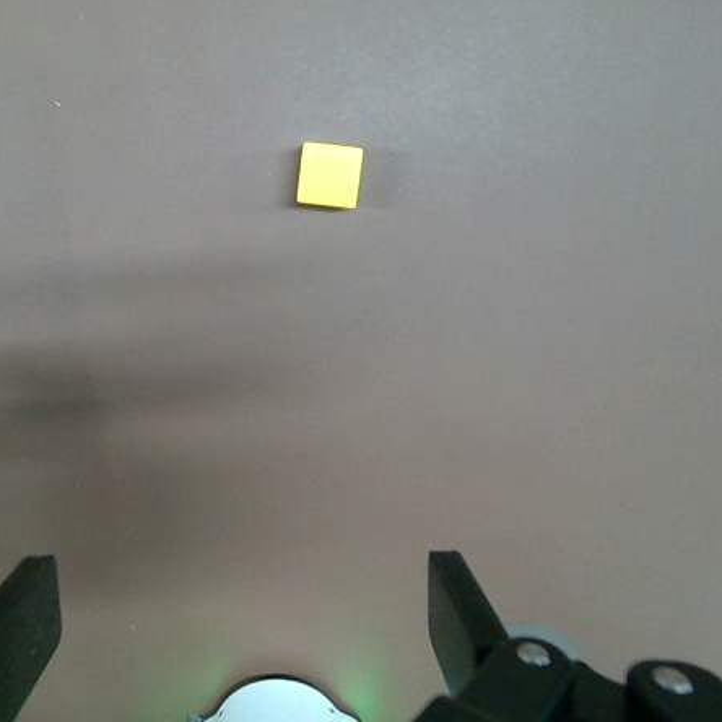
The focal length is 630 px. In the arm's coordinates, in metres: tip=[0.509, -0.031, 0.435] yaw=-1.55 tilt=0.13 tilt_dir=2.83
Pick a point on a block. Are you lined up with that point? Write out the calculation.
Block: pixel (330, 174)
Where the gripper would land: (289, 284)
Error right in the picture ≈ 0.037 m
Error up in the picture ≈ 0.100 m
Picture right, in the arm's axes = (cos(yaw), sin(yaw)) = (cos(-1.55), sin(-1.55)) = (0.021, -1.000)
Picture up, in the arm's axes = (-sin(yaw), cos(yaw)) = (1.000, 0.021)
Move = error right * picture right + error up * picture up = 0.037 * (0.021, -1.000) + 0.100 * (1.000, 0.021) = (0.101, -0.035) m
New position = tip + move = (0.509, -0.031) + (0.101, -0.035) = (0.610, -0.066) m
Length of the move = sqrt(0.101^2 + (-0.035)^2) = 0.107 m
Lined up (within 0.02 m)? 0.107 >= 0.02, so no
